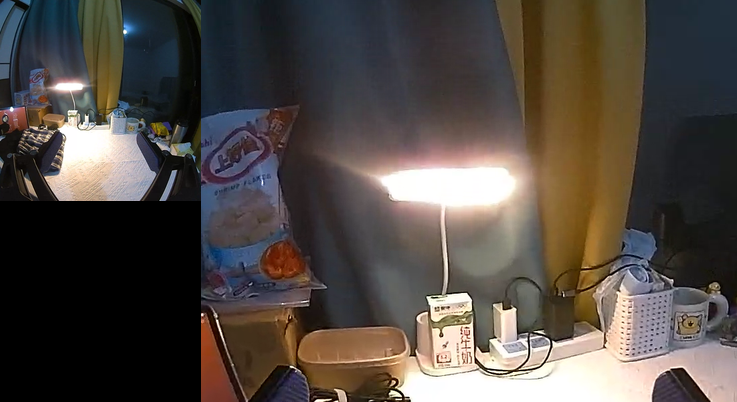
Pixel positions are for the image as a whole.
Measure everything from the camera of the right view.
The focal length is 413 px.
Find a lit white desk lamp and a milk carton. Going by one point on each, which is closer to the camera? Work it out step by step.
Lit white desk lamp: at (448, 187), depth ≈ 51.8 cm
Milk carton: at (451, 341), depth ≈ 61.2 cm
Comparison: 51.8 < 61.2
Answer: lit white desk lamp
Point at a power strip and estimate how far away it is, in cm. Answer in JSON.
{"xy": [538, 344], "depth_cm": 65.1}
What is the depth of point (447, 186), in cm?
51.8
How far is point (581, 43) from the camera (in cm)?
55.0
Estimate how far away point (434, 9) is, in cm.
49.0
